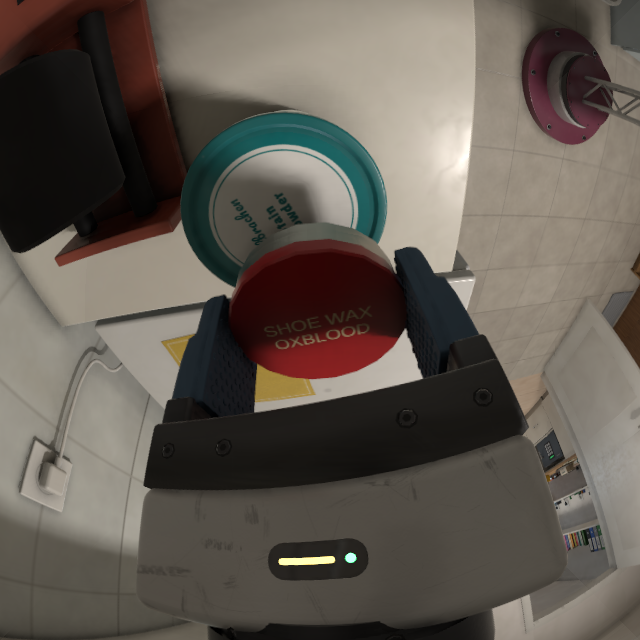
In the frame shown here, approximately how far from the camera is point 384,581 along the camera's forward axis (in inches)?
1.47

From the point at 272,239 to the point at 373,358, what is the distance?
0.070m

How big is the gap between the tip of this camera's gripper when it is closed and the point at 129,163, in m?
0.192

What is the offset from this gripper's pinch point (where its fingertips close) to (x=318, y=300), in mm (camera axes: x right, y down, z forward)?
(0, 0, -22)

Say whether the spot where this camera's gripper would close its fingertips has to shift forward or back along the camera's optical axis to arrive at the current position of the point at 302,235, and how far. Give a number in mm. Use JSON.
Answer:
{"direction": "back", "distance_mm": 28}

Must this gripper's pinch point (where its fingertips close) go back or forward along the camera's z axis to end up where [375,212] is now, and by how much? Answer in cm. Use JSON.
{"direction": "forward", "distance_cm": 1.8}

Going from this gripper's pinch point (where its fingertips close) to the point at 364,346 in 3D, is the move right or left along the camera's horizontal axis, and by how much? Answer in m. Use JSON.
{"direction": "right", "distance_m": 0.020}

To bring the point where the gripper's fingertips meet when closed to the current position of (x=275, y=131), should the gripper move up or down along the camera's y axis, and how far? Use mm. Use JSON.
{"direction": "up", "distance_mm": 78}

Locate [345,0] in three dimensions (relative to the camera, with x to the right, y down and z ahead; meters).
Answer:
(0.020, -0.249, 0.137)

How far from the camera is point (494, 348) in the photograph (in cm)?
194.3

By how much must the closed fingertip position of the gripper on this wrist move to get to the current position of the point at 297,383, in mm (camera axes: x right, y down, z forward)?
(-37, 115, 369)

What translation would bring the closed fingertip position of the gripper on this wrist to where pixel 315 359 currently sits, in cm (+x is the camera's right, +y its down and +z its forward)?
(-0.1, 2.5, 0.3)

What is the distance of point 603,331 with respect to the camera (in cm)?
148.4

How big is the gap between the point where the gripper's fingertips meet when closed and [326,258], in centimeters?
3.7

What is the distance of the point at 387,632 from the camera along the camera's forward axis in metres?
0.030

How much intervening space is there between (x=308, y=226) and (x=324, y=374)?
2.77 inches

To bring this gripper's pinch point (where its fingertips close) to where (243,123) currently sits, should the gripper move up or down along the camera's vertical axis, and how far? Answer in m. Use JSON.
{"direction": "up", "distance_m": 0.080}

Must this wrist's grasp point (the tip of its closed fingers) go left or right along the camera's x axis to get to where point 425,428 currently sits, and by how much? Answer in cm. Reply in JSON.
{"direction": "right", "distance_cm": 2.3}

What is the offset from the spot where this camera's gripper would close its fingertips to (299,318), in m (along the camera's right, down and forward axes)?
(-0.007, 0.006, -0.016)

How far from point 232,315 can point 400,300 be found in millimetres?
65
